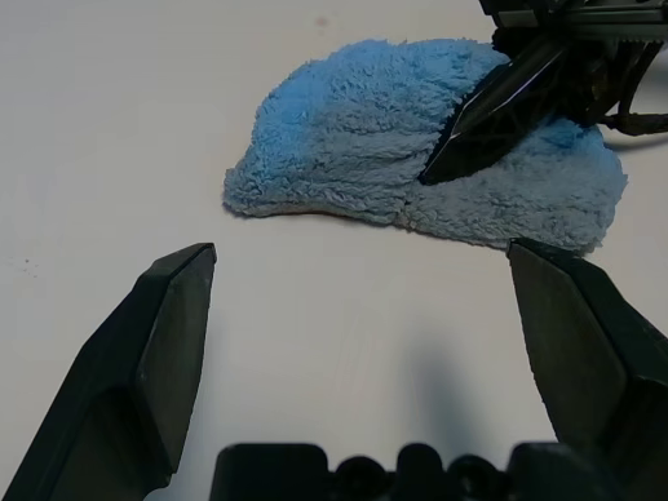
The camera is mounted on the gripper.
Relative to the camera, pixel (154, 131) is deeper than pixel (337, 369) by 84 mm.
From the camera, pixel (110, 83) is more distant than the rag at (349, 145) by 82 mm.
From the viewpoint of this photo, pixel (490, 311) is 186 mm away.
